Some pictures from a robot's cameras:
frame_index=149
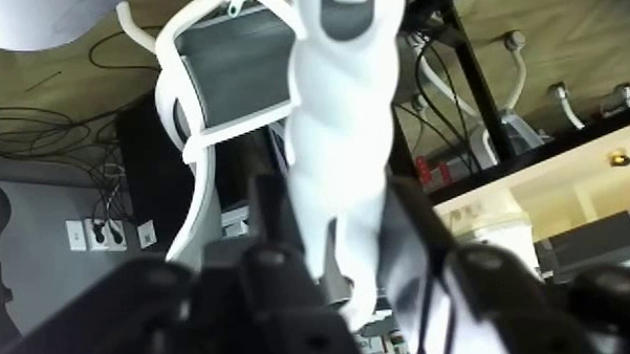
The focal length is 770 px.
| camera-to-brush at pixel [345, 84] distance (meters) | 0.15 |
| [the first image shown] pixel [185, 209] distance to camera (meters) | 2.31 |
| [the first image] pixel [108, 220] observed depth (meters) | 2.83 |
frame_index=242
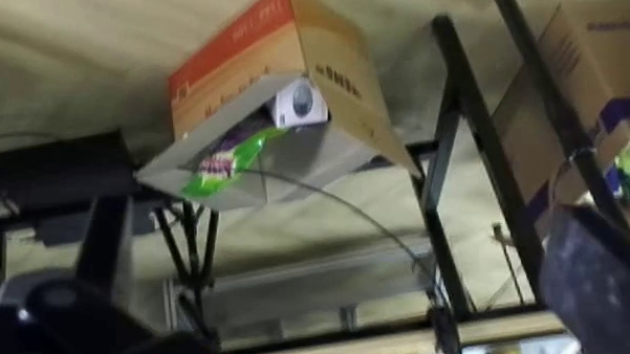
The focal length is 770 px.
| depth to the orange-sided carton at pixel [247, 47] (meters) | 1.71 |
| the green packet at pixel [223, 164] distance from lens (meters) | 1.73 |
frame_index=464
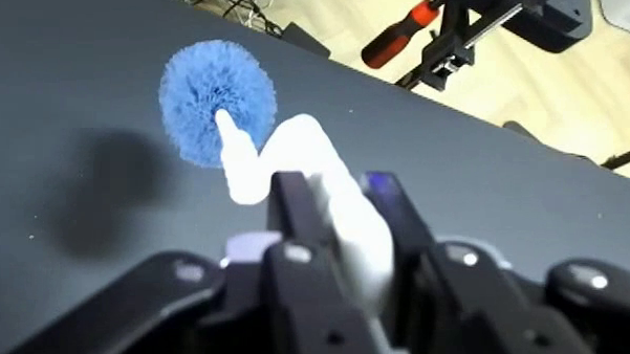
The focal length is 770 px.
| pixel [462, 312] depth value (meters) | 0.11 |
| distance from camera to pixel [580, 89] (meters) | 2.30 |
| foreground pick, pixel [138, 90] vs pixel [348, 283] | pixel [348, 283] |
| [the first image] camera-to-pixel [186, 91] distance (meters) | 1.34 |
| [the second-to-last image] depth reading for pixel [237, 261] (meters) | 2.85 |
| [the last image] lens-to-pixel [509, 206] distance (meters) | 0.66 |
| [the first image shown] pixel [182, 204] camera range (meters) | 2.32 |
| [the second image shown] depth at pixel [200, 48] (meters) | 1.85 |
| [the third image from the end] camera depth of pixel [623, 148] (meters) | 1.54 |
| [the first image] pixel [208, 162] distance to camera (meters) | 1.31 |
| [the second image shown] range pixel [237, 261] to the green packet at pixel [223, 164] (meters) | 1.17 |
